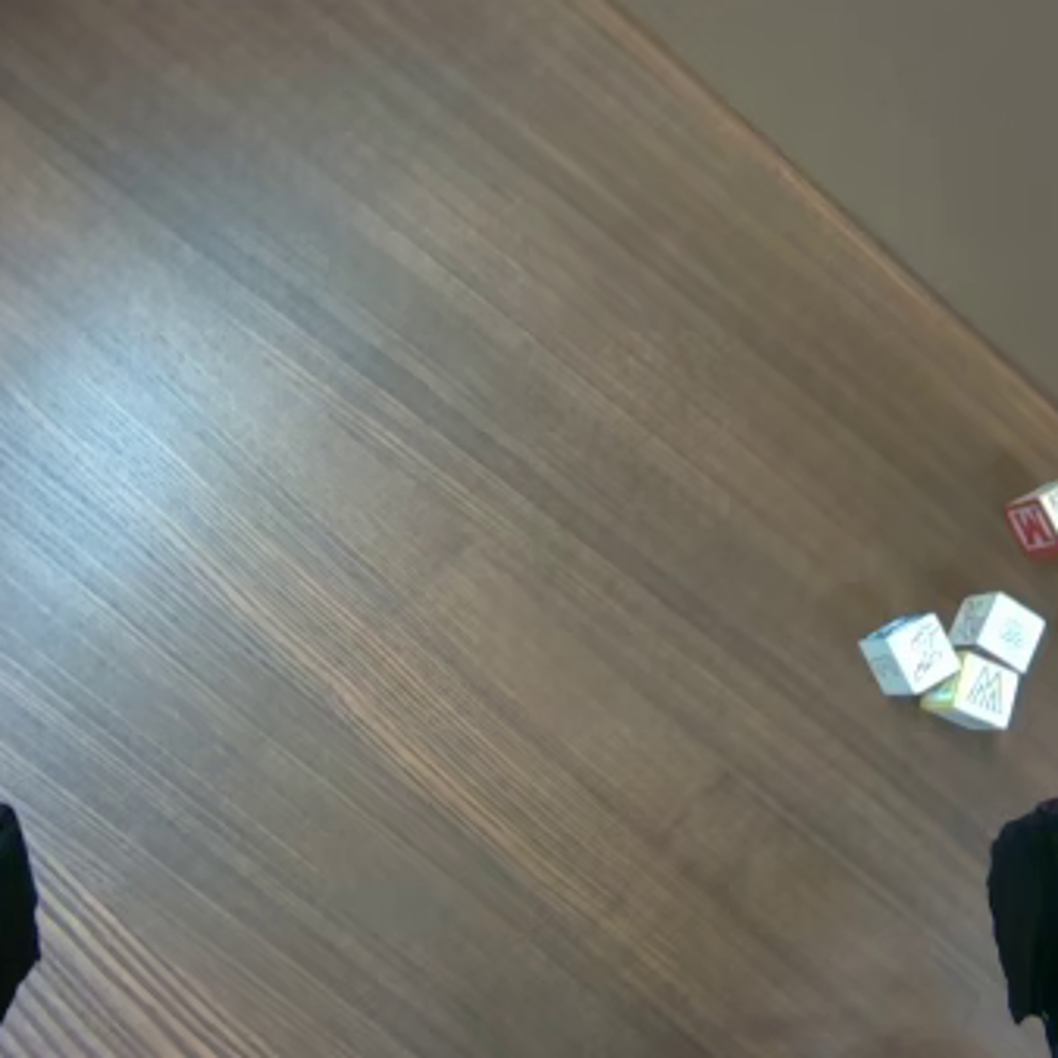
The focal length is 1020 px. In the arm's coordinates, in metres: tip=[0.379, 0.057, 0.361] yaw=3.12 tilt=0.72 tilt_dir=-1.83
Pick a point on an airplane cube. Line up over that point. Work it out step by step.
Airplane cube: at (909, 649)
Spot straight below the gripper: (354, 764)
Offset right in the image ≈ 0.261 m
Offset up in the image ≈ 0.057 m
Image right, in the arm's axes = (cos(yaw), sin(yaw)) = (cos(3.12), sin(3.12)) = (-1.000, 0.022)
Image up, in the arm's axes = (-sin(yaw), cos(yaw)) = (-0.022, -1.000)
Move = offset right · image right + offset up · image up = 0.261 · (-1.000, 0.022) + 0.057 · (-0.022, -1.000) = (-0.262, -0.051) m
Goal = tip + move = (0.379, 0.057) + (-0.262, -0.051) = (0.117, 0.006) m
Length of the move = √((-0.262)² + (-0.051)²) = 0.267 m
Lined up already (within 0.02 m)? 0.267 ≥ 0.02, so no
